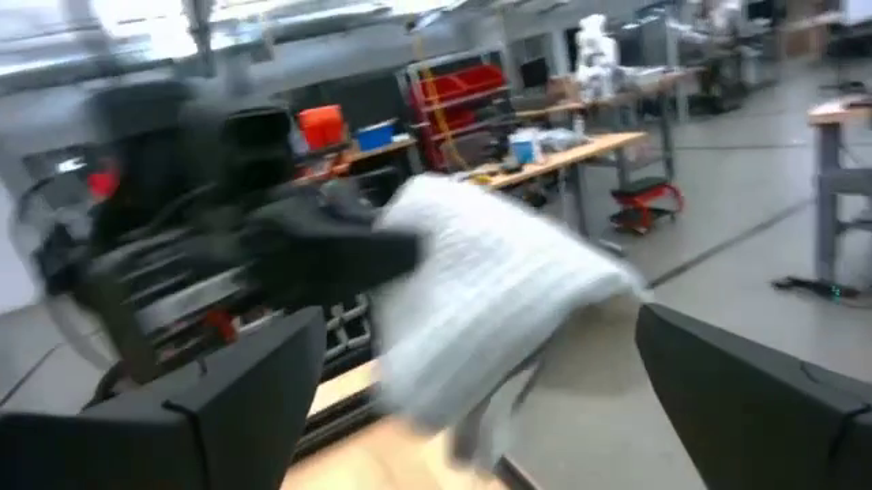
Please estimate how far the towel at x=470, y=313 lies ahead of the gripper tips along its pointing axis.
The towel at x=470, y=313 is 4.4 cm ahead.
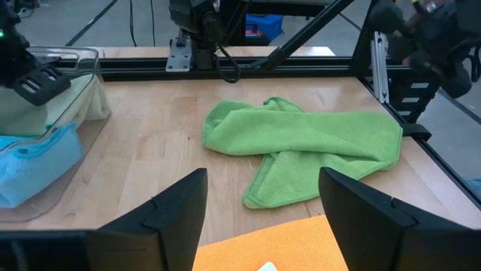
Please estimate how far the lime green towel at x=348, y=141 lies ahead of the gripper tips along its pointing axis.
The lime green towel at x=348, y=141 is 26.0 cm ahead.
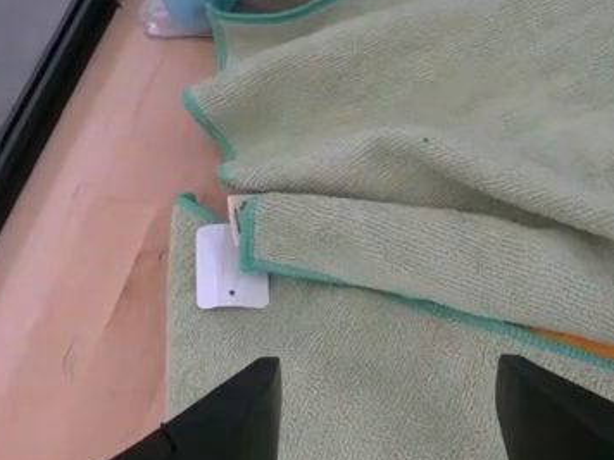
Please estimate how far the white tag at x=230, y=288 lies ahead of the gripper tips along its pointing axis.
The white tag at x=230, y=288 is 15.1 cm ahead.
